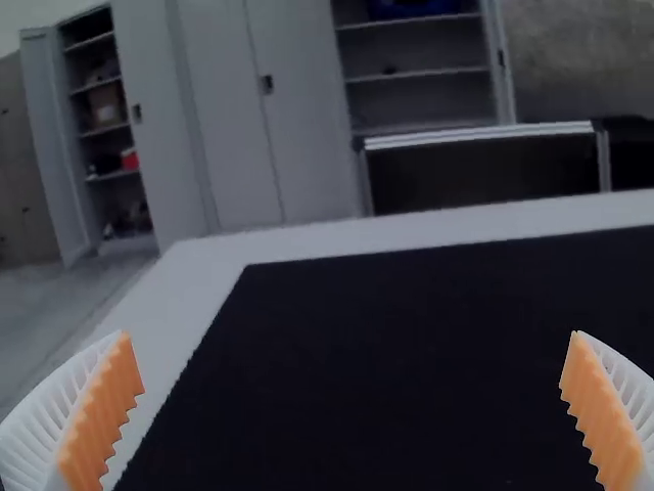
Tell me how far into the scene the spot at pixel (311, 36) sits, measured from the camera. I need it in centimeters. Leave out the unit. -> 322.3
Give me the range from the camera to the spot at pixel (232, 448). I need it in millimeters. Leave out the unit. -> 458
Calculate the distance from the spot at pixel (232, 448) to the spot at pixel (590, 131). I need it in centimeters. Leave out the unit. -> 147.4
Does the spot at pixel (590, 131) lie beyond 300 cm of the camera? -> no
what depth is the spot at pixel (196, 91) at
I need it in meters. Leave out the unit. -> 3.408
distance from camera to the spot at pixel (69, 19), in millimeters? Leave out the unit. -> 3170
